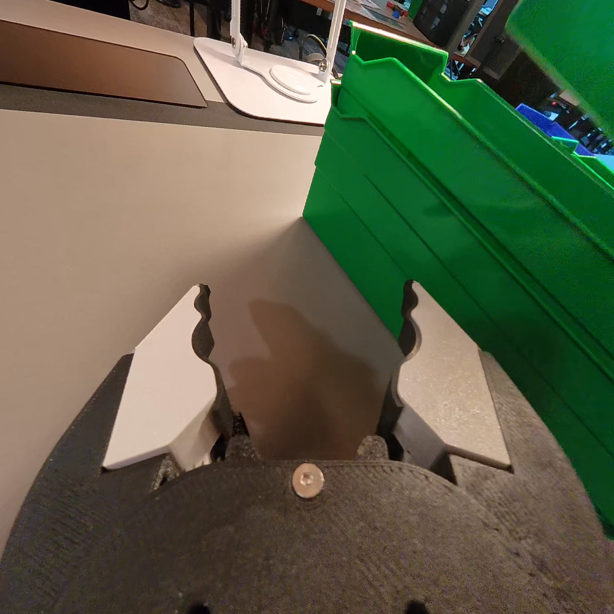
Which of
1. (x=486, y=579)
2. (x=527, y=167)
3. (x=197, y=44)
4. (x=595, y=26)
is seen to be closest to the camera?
(x=486, y=579)

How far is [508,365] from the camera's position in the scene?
0.469 ft

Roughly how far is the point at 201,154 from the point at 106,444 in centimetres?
25.0

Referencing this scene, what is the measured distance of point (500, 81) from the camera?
1.53m

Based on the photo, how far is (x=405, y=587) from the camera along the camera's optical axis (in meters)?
0.04

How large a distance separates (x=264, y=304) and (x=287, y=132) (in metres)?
0.24

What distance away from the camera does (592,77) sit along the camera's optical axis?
0.14m

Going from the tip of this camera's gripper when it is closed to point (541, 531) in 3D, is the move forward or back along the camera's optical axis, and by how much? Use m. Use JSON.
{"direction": "back", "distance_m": 0.105}

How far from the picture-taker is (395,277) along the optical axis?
0.18m

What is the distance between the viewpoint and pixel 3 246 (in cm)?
14.4

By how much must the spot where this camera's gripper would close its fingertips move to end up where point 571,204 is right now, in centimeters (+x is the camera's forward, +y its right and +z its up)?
(1.2, 16.9, 5.0)

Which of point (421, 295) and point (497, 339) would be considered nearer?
point (421, 295)

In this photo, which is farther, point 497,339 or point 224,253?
point 224,253

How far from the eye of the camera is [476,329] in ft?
0.49

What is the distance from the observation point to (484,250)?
0.13m

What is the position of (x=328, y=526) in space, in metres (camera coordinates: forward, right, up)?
(0.045, 0.004, -0.038)

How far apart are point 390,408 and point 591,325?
10.4cm

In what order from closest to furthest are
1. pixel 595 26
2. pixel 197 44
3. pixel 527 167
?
pixel 527 167 → pixel 595 26 → pixel 197 44

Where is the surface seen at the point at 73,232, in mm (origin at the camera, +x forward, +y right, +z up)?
(161, -146, 46)

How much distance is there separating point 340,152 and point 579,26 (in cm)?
13.3

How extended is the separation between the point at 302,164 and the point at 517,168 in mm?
223

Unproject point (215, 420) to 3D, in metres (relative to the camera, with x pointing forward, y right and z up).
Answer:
(0.070, -0.025, -0.031)

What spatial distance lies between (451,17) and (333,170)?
2.37 metres

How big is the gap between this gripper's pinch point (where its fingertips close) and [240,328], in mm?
56

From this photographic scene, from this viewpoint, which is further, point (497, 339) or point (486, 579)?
point (497, 339)

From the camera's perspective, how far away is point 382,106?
14.2 centimetres

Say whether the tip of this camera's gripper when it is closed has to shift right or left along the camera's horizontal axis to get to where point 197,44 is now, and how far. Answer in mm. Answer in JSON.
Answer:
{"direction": "left", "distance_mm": 139}
